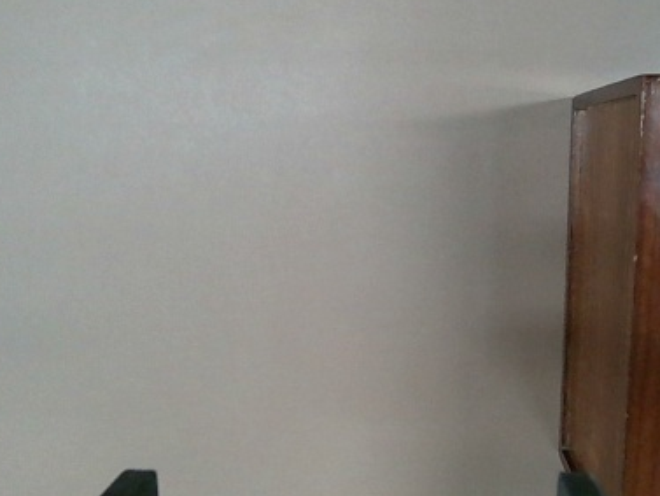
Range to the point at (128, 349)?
The camera sees the point at (128, 349) at a depth of 70.1 cm.
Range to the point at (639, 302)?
The camera sees the point at (639, 302) at a depth of 41.3 cm.
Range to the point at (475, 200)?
The camera sees the point at (475, 200) at a depth of 62.8 cm.
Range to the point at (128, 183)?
The camera sees the point at (128, 183) at a depth of 67.5 cm.
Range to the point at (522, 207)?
The camera sees the point at (522, 207) at a depth of 62.2 cm.
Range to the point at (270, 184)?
The camera sees the point at (270, 184) at a depth of 65.5 cm.
